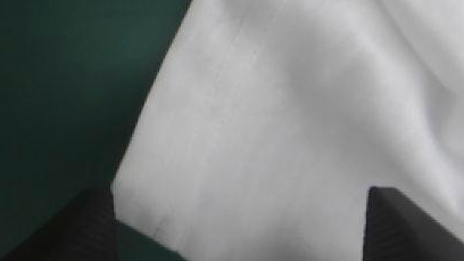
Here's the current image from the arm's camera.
> For a straight-on approach to the T-shirt located at (322, 120), what lateral and vertical repositioning does the gripper need first?
A) 22mm left, then 13mm up
B) 22mm right, then 13mm up
B)
> Teleop check — nudging the hand 12mm forward, would it still be short of the T-shirt located at (322, 120)?
A) Yes
B) No
A)
